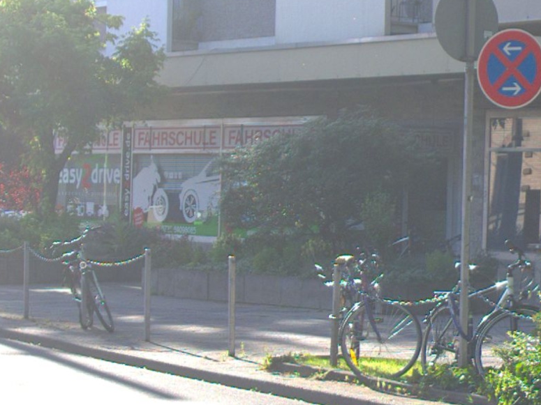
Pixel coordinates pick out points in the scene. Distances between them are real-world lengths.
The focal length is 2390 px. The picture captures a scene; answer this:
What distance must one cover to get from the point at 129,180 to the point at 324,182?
1826 cm

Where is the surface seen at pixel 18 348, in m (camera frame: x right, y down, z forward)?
(-2.53, 1.45, 24.02)

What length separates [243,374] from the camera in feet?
68.3

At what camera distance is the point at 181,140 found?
48.5 meters

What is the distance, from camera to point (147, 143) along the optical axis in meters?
49.9

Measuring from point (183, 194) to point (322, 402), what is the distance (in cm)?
2969

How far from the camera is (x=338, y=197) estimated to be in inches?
1316

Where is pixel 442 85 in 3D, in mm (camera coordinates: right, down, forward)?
(2918, -1982, 40639)

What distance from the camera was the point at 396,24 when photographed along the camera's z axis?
1600 inches

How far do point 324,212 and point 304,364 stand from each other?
12449 millimetres

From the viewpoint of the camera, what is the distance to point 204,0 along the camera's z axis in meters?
48.4

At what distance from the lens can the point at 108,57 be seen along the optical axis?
41978 millimetres

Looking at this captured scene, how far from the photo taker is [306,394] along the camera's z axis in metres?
19.4

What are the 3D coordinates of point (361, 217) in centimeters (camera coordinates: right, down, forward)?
(133, 23, 3501)

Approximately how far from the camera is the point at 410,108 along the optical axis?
41.4m
